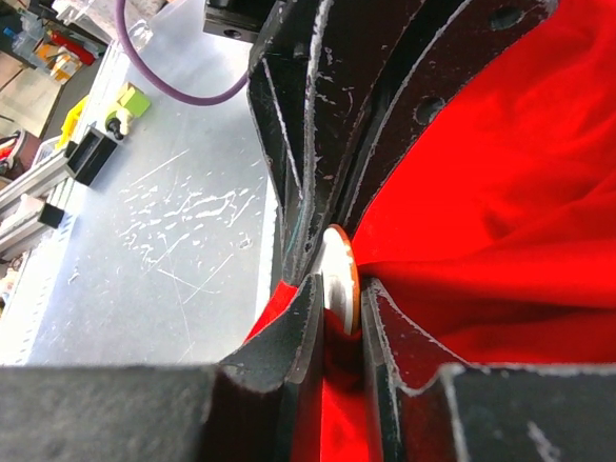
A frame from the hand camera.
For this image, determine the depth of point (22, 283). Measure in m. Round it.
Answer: 0.62 m
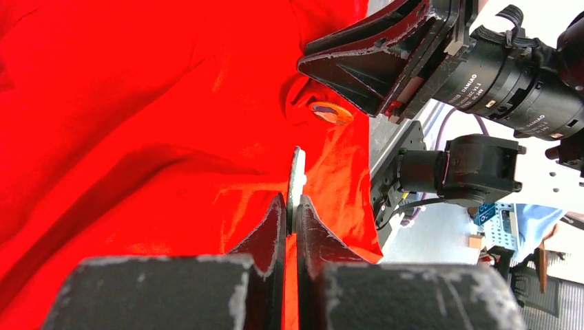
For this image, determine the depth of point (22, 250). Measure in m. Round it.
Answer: 0.15 m
